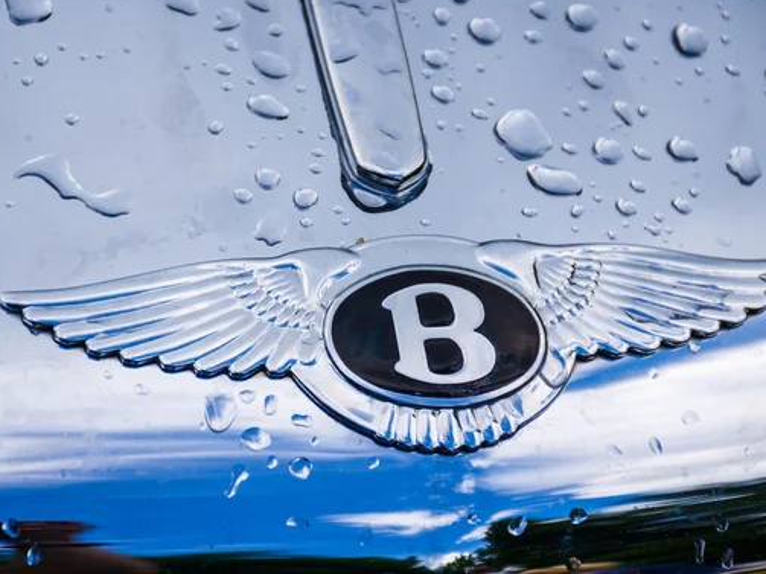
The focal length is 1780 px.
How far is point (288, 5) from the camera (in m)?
0.44
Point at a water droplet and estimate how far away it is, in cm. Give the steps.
Location: (72, 188)
Opposite edges: (26, 162), (128, 212)
Size in pixels = sqrt((128 - 26)^2 + (212 - 162)^2) = 114 px
Physical size ≈ 2.6 cm
Distance from the camera = focal length * physical size / size in pixels = 1780 * 2.6 / 114 = 40.6 cm
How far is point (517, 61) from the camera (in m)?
0.43
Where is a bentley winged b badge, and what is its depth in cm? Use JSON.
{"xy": [410, 322], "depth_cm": 37.4}
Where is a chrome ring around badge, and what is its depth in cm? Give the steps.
Location: (434, 337)
Opposite edges: (323, 329), (545, 344)
Size in pixels = sqrt((545 - 323)^2 + (344 - 329)^2) = 223 px
Physical size ≈ 4.7 cm
Distance from the camera = focal length * physical size / size in pixels = 1780 * 4.7 / 223 = 37.5 cm
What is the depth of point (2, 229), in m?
0.39
